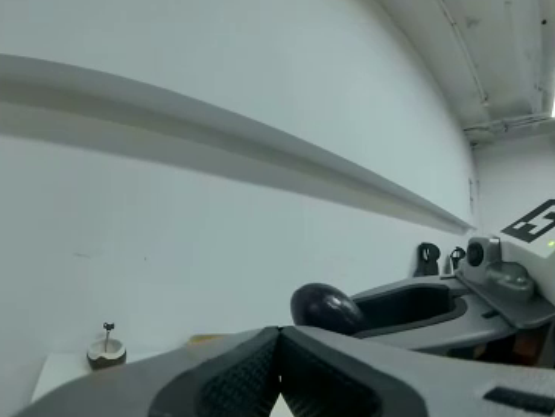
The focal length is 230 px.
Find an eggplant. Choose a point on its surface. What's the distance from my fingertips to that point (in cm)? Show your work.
Where the fingertips would meet: pixel (290, 319), depth ≈ 11.0 cm
Eggplant: pixel (324, 309), depth ≈ 13.0 cm
Forward = object depth - fingertip depth = 13.0 - 11.0 = 2.0 cm
Right of the fingertips ≈ 2.2 cm
Down from the fingertips ≈ 0.4 cm
Total distance = √(forward² + right² + down²) = √(2.0² + 2.2² + 0.4²) = 3.0 cm
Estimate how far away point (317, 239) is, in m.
1.04
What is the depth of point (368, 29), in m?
1.28
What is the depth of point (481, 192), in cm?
339.8
